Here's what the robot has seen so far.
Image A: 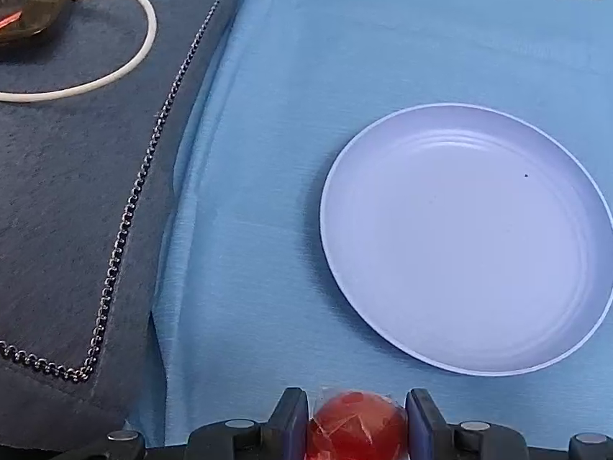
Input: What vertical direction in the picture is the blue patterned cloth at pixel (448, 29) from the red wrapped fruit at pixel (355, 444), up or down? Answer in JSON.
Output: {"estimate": "up"}
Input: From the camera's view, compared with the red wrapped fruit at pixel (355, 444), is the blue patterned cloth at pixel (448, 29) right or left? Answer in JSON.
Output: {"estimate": "right"}
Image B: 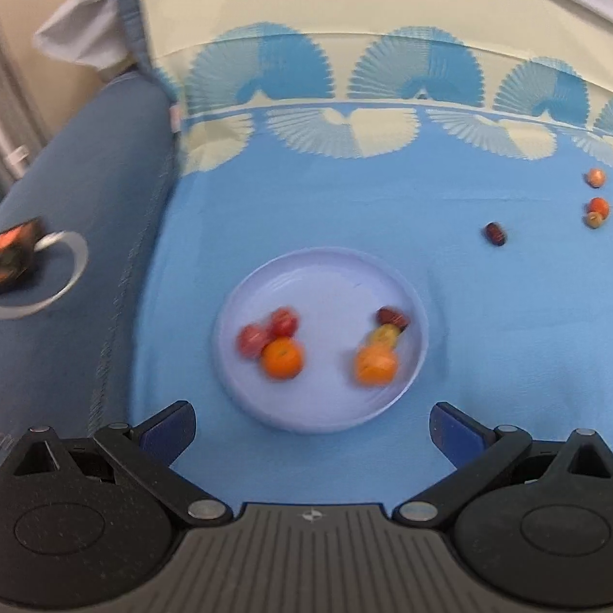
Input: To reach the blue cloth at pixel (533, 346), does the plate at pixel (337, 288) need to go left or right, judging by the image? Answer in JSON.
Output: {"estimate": "right"}
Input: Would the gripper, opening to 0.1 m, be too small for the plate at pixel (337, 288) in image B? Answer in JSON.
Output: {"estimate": true}
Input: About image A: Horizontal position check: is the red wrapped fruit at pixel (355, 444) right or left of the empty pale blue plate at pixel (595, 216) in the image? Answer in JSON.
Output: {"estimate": "left"}
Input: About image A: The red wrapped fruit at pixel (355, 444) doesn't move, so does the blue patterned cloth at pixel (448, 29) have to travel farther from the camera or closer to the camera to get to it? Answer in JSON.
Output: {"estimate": "closer"}
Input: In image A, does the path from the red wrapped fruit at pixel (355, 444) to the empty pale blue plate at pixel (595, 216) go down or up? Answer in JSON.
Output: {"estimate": "up"}
